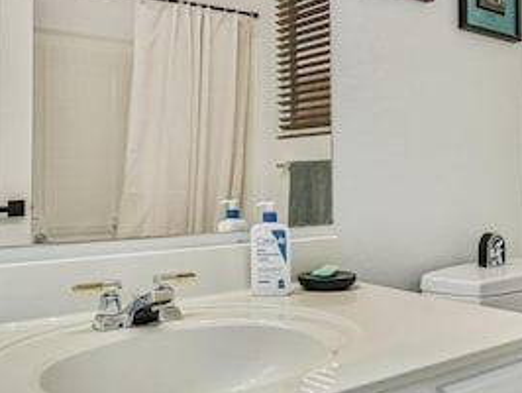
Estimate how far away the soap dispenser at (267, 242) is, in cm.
110.7
